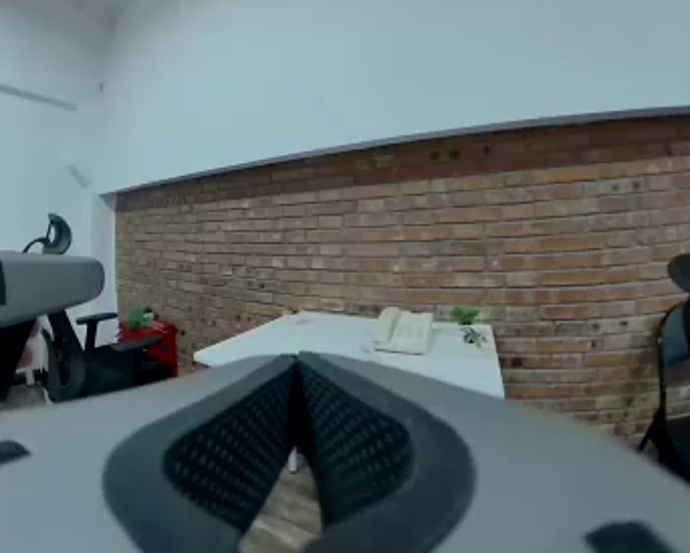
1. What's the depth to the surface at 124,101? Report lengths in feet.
5.2
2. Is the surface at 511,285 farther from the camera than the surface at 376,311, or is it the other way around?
surface at 376,311
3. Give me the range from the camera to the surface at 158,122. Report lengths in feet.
4.7
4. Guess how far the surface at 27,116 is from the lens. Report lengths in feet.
4.2
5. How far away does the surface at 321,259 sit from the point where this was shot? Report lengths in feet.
4.2
